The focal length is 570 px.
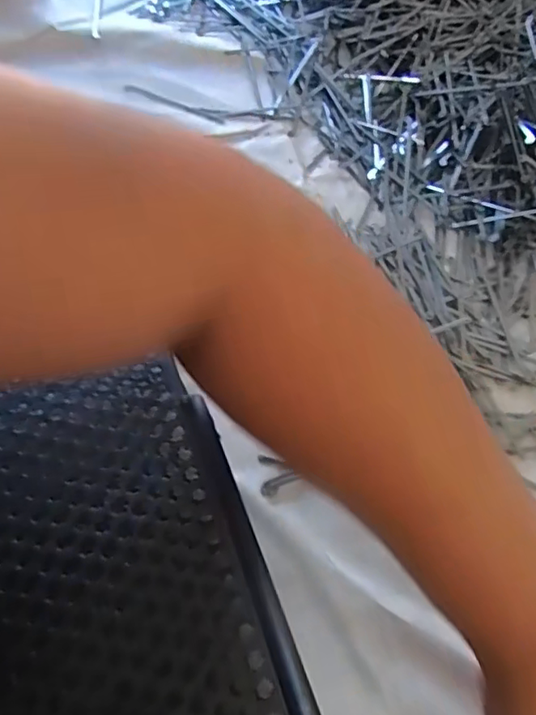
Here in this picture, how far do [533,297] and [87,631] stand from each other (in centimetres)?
36.7

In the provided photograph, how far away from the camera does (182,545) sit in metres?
0.279

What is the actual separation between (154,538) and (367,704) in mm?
160

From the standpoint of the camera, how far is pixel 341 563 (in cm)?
36.1

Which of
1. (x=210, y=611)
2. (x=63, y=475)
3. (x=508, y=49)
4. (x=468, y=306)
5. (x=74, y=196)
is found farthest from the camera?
(x=508, y=49)

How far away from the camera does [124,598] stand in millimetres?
275

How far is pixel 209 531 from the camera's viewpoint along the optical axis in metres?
0.280

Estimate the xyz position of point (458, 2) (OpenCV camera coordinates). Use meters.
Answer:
(0.191, -0.356, 0.518)

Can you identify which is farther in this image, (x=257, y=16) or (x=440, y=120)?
(x=257, y=16)

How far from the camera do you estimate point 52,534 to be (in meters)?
0.288

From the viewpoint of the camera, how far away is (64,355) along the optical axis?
20.7 centimetres

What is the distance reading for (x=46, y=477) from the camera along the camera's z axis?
300 millimetres

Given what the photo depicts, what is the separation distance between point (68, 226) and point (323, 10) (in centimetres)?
53.5

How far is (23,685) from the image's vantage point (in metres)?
0.264

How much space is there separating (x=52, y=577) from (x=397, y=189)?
386 mm

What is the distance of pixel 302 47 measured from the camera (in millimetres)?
565

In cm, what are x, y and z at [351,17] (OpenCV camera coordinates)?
(8.7, -35.6, 54.9)

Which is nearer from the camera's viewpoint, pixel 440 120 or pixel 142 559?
pixel 142 559

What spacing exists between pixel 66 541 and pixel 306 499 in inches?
5.91

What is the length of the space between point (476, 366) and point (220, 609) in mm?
239

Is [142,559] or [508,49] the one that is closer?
[142,559]

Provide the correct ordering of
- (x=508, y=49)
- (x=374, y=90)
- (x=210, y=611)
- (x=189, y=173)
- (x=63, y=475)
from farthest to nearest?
(x=374, y=90), (x=508, y=49), (x=63, y=475), (x=210, y=611), (x=189, y=173)

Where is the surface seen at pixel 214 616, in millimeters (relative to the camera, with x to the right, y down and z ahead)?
(-22, 109, 268)
